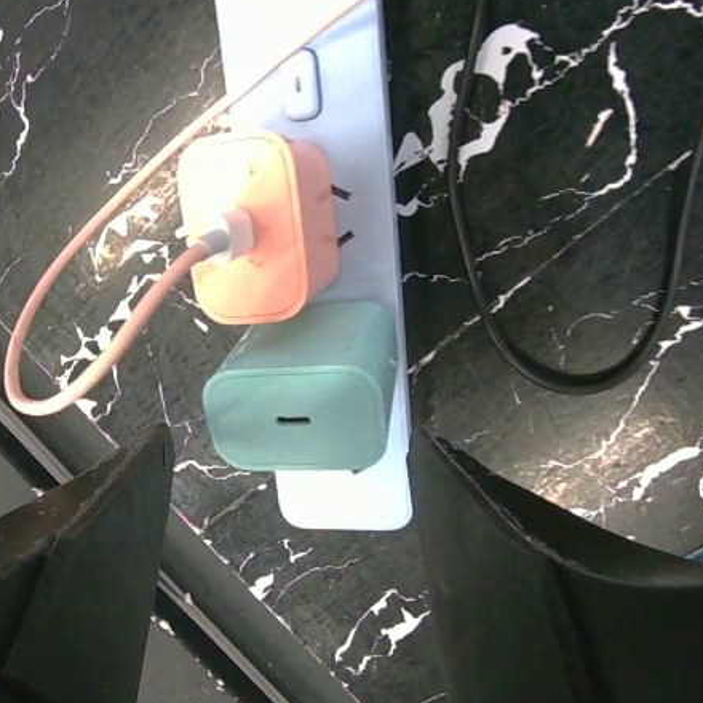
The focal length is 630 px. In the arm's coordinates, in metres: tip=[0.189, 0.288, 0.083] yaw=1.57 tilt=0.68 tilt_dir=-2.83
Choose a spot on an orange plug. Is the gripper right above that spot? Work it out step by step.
Orange plug: at (259, 234)
Where the gripper would land: (289, 438)
Error right in the image ≈ -0.005 m
Error up in the image ≈ 0.048 m
Image right, in the arm's axes = (cos(yaw), sin(yaw)) = (cos(1.57), sin(1.57)) = (0.001, 1.000)
Image up, in the arm's axes = (-sin(yaw), cos(yaw)) = (-1.000, 0.001)
Move = error right × image right + error up × image up = -0.005 × (0.001, 1.000) + 0.048 × (-1.000, 0.001) = (-0.048, -0.005) m
Goal = tip + move = (0.189, 0.288) + (-0.048, -0.005) = (0.141, 0.283) m
Distance to move = √((-0.048)² + (-0.005)²) = 0.048 m
Lined up (within 0.02 m)? 0.048 ≥ 0.02, so no
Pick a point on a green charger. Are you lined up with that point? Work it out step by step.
Green charger: at (299, 395)
Where the gripper would land: (289, 438)
Error right in the image ≈ 0.004 m
Error up in the image ≈ 0.012 m
Image right, in the arm's axes = (cos(yaw), sin(yaw)) = (cos(1.57), sin(1.57)) = (0.001, 1.000)
Image up, in the arm's axes = (-sin(yaw), cos(yaw)) = (-1.000, 0.001)
Move = error right × image right + error up × image up = 0.004 × (0.001, 1.000) + 0.012 × (-1.000, 0.001) = (-0.012, 0.004) m
Goal = tip + move = (0.189, 0.288) + (-0.012, 0.004) = (0.177, 0.292) m
Distance to move = √((-0.012)² + 0.004²) = 0.013 m
Lined up (within 0.02 m)? 0.013 < 0.02, so yes
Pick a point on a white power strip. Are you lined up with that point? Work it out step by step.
White power strip: at (339, 79)
Where the gripper would land: (289, 438)
Error right in the image ≈ 0.005 m
Error up in the image ≈ 0.087 m
Image right, in the arm's axes = (cos(yaw), sin(yaw)) = (cos(1.57), sin(1.57)) = (0.001, 1.000)
Image up, in the arm's axes = (-sin(yaw), cos(yaw)) = (-1.000, 0.001)
Move = error right × image right + error up × image up = 0.005 × (0.001, 1.000) + 0.087 × (-1.000, 0.001) = (-0.087, 0.005) m
Goal = tip + move = (0.189, 0.288) + (-0.087, 0.005) = (0.102, 0.293) m
Distance to move = √((-0.087)² + 0.005²) = 0.087 m
Lined up (within 0.02 m)? 0.087 ≥ 0.02, so no
